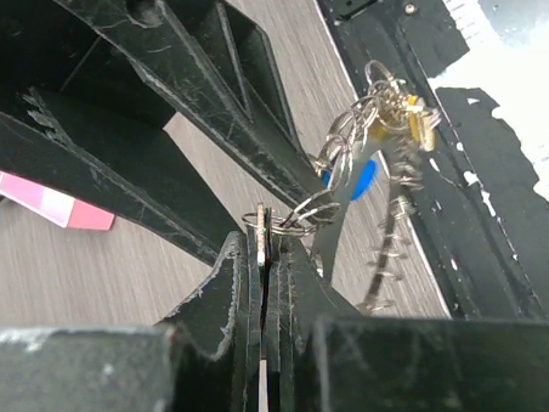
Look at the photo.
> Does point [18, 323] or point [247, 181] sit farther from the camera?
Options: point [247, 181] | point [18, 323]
point [18, 323]
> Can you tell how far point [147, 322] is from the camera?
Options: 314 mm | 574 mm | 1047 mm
574 mm
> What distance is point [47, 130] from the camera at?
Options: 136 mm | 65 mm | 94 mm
136 mm
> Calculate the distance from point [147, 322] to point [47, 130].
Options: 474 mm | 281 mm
474 mm
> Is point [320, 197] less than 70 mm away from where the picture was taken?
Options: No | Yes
No
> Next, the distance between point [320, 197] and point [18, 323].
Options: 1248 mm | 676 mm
676 mm
